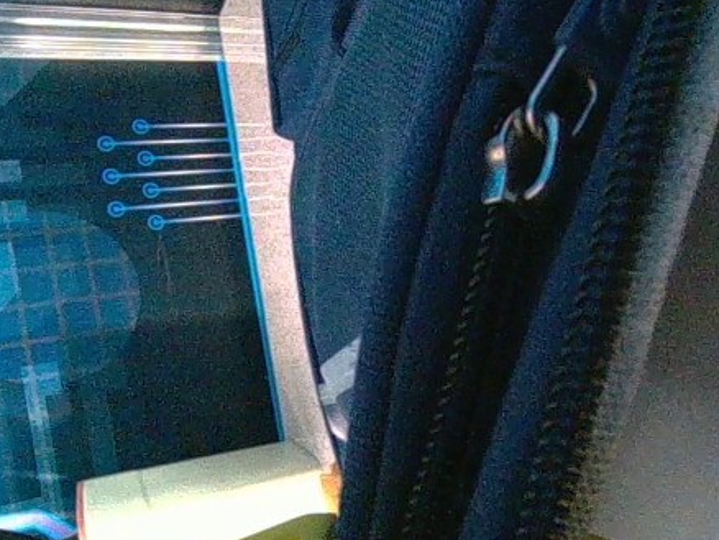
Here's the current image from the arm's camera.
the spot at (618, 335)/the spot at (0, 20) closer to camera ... spot at (618, 335)
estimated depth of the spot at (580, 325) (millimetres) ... 59
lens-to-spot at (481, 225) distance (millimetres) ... 71
